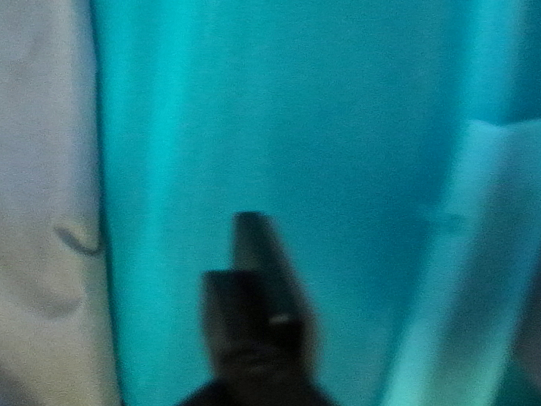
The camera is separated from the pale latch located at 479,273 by 157 mm.
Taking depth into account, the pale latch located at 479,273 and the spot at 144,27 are 124 mm apart.
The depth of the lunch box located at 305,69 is 182 mm.
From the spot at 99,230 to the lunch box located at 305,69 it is 104 mm.
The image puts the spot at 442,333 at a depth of 163 mm.
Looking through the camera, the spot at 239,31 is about 198 mm away.
